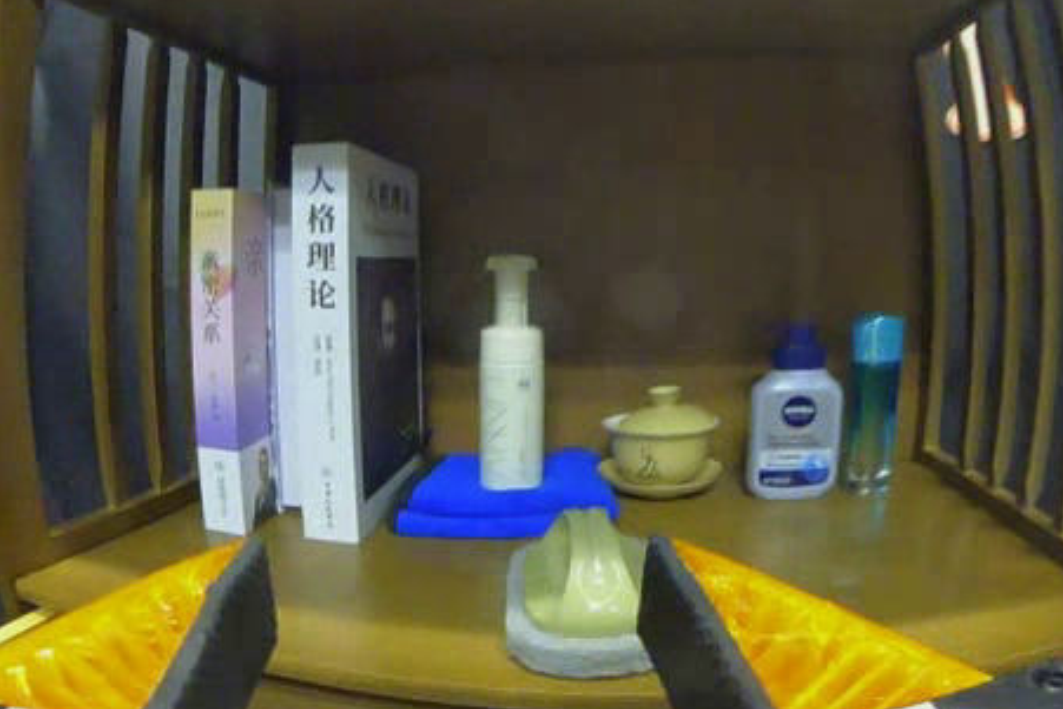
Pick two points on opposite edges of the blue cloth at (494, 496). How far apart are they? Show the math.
Real size: about 12.7 cm
Edge pixels: (402, 502), (609, 489)
Size in pixels = sqrt((609 - 402)^2 + (502 - 489)^2) = 207 px
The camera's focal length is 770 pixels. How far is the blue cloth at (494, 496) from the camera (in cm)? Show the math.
Distance from the camera = focal length * real size / size in pixels = 770 * 12.7 / 207 = 47.2 cm
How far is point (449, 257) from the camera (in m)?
0.621
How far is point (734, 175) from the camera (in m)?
0.580
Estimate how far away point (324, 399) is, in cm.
42.6
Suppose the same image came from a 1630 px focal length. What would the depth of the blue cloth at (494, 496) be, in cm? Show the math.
Distance from the camera = focal length * real size / size in pixels = 1630 * 12.7 / 207 = 100.0 cm
